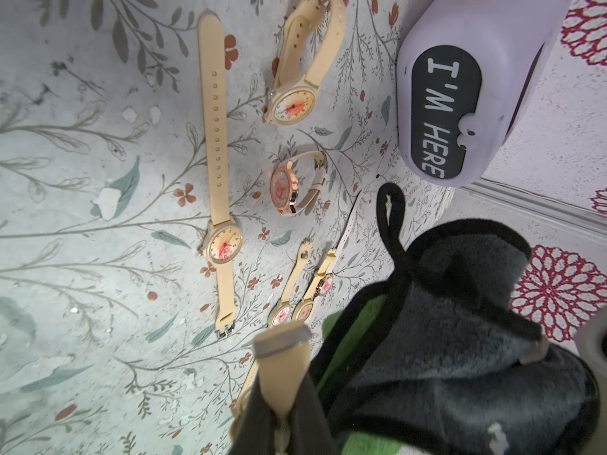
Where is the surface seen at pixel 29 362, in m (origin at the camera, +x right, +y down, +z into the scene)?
(-0.145, 0.067, 0.126)

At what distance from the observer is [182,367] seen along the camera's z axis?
0.21 meters

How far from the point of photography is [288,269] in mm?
273

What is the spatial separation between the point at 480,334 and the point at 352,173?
0.19 meters

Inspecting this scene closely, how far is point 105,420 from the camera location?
178 millimetres

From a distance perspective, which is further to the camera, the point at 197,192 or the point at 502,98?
the point at 502,98

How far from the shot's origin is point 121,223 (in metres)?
0.13

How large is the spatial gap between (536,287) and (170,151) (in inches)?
33.38

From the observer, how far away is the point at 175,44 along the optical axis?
11.6 centimetres

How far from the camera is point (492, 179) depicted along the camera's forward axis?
0.69 metres

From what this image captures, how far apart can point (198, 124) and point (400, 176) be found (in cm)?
32.8

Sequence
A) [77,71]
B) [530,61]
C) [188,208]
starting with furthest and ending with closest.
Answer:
1. [530,61]
2. [188,208]
3. [77,71]

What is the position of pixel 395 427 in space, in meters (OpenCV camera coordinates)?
(0.044, 0.091, 0.127)

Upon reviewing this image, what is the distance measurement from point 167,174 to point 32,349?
0.361 feet

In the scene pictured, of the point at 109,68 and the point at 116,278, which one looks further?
the point at 116,278

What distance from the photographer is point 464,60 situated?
8.33 inches

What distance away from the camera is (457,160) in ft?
0.96

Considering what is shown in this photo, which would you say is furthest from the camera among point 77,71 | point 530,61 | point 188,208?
point 530,61

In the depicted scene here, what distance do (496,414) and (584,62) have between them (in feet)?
1.65

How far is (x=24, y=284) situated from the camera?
11.1cm

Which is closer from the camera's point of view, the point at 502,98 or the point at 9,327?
the point at 9,327

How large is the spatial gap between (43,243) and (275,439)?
129 millimetres

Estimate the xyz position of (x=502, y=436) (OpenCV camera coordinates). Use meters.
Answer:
(0.098, 0.097, 0.134)
